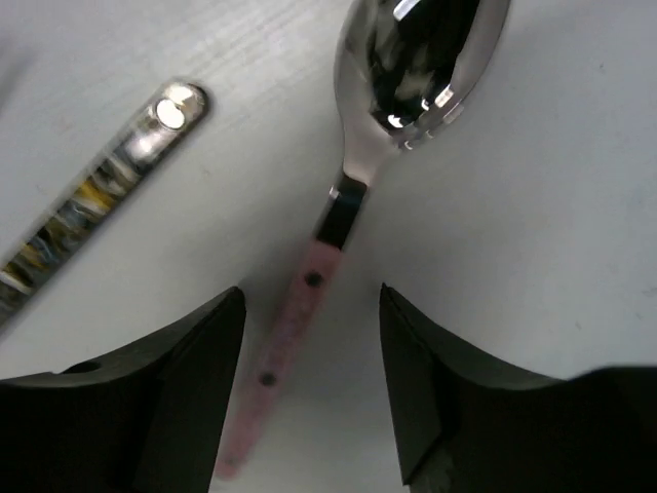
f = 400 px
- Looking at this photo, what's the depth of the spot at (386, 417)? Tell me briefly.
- 17.3 centimetres, roughly.
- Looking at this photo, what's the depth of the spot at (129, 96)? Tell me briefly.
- 12.7 centimetres, roughly.
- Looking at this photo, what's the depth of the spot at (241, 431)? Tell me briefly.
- 16.7 centimetres, roughly.
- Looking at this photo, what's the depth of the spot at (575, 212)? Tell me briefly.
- 14.5 centimetres, roughly.
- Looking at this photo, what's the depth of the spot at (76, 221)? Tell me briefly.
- 13.4 centimetres, roughly.
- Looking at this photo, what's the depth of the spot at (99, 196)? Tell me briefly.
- 13.0 centimetres, roughly.
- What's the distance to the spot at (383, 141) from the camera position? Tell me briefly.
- About 12.8 centimetres from the camera.
